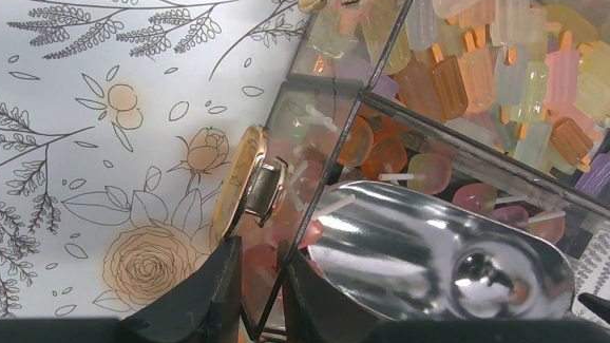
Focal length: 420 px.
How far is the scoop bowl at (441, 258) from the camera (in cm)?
17.8
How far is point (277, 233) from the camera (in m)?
0.134
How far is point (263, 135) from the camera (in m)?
0.143
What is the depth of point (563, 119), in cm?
20.3
